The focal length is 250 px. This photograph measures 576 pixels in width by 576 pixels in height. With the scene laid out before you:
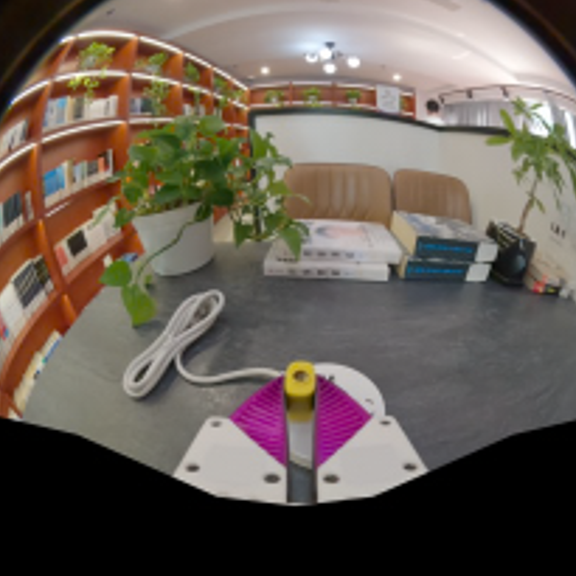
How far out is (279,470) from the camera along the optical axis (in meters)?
0.07

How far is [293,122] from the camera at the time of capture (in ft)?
3.86

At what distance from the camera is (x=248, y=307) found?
35.3cm

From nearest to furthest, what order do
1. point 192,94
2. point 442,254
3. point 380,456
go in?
point 380,456
point 442,254
point 192,94

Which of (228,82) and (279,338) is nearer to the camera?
(279,338)

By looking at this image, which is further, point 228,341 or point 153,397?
point 228,341

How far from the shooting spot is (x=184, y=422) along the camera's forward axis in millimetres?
199

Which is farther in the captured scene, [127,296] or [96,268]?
[96,268]

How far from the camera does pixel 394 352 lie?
0.873 feet

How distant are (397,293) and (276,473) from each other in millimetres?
353

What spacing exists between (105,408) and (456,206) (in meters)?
1.28

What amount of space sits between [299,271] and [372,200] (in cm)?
57.4

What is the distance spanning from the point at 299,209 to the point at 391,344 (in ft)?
2.29

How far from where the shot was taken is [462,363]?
0.767 ft

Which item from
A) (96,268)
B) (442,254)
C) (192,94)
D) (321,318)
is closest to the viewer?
(321,318)

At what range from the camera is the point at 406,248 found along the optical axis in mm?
397

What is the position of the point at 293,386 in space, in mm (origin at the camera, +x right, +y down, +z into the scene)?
(3, 55, 131)

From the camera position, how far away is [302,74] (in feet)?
10.30

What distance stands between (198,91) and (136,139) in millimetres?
1164

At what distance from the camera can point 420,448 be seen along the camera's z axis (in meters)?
0.16

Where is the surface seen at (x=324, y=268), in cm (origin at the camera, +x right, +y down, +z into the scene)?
(5.9, -3.2, 39.7)

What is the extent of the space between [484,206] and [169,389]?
1.27 m

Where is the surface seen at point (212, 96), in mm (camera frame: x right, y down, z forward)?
(-1009, -2455, 2324)
